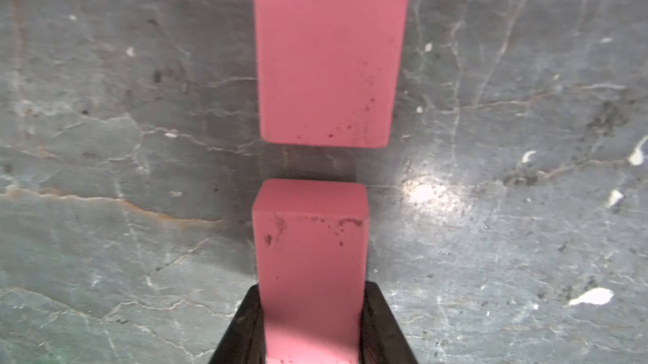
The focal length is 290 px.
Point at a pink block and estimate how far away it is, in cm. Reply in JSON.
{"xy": [309, 215], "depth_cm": 6.9}
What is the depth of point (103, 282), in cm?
10.8
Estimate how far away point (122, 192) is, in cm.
9.2
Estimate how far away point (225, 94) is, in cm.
7.7
